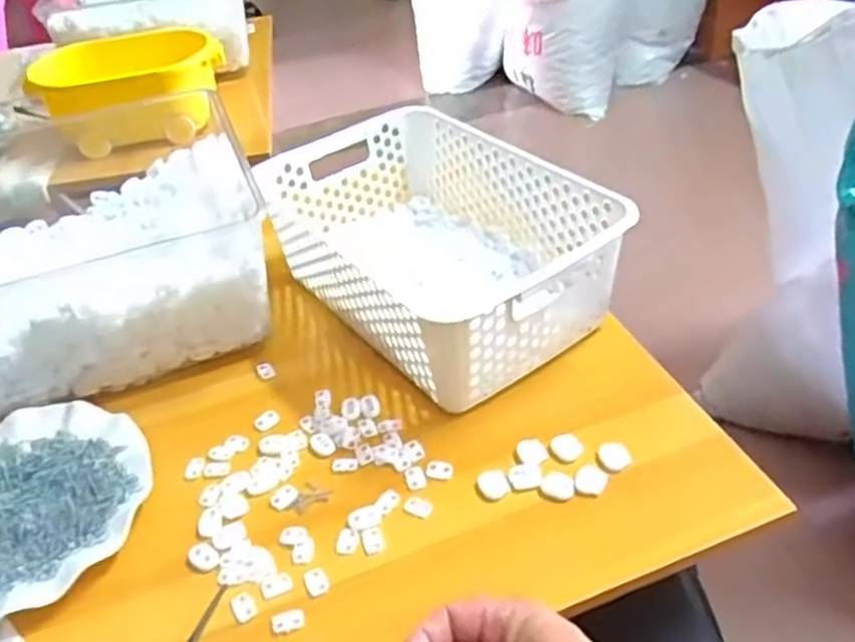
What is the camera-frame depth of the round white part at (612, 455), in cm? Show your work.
Edges: (597, 457), (632, 457)
Real size across the line of sight ~ 2.5 cm
Size in the image = 632 - 597 = 35 px
Focal length ~ 760 px
Distance = focal length * real size / size in the image = 760 * 2.5 / 35 = 54.3 cm
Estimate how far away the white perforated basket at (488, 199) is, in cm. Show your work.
Edges: (322, 137), (567, 350)
Real size across the line of sight ~ 28.9 cm
Size in the image = sqrt((567 - 322)**2 + (350 - 137)**2) = 325 px
Distance = focal length * real size / size in the image = 760 * 28.9 / 325 = 67.6 cm
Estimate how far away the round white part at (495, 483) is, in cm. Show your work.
Edges: (476, 485), (510, 485)
Real size across the line of sight ~ 2.4 cm
Size in the image = 510 - 476 = 34 px
Distance = focal length * real size / size in the image = 760 * 2.4 / 34 = 53.6 cm
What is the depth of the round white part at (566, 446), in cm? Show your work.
Edges: (549, 447), (584, 447)
Real size across the line of sight ~ 2.5 cm
Size in the image = 584 - 549 = 35 px
Distance = focal length * real size / size in the image = 760 * 2.5 / 35 = 54.3 cm
